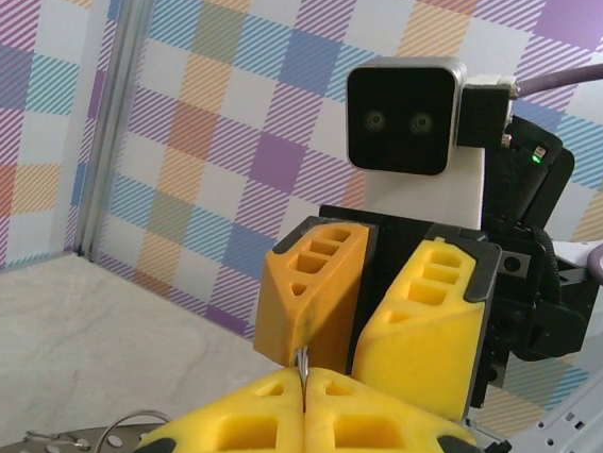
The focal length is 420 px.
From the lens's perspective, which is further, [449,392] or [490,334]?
[490,334]

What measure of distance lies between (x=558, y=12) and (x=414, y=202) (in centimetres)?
59.9

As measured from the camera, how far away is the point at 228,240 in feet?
2.61

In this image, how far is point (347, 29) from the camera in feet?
2.22

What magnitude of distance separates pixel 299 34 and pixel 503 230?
0.59 m

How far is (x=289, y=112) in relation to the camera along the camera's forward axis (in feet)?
2.38

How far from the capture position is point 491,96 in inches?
5.79

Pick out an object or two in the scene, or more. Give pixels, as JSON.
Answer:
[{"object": "thin ring", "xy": [302, 364]}]

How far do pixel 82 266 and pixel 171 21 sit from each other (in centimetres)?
47.6

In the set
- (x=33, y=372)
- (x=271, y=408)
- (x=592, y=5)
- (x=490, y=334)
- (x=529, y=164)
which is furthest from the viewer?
(x=592, y=5)

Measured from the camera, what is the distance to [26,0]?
590mm

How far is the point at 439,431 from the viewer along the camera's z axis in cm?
6.4

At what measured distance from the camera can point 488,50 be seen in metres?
0.63

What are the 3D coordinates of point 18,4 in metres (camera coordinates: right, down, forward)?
(-0.394, -0.309, 0.582)

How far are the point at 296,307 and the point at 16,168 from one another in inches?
28.81

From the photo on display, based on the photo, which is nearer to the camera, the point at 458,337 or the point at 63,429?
the point at 458,337

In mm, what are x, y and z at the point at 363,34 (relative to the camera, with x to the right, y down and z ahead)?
(99, -307, 672)

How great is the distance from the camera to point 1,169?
2.111 ft
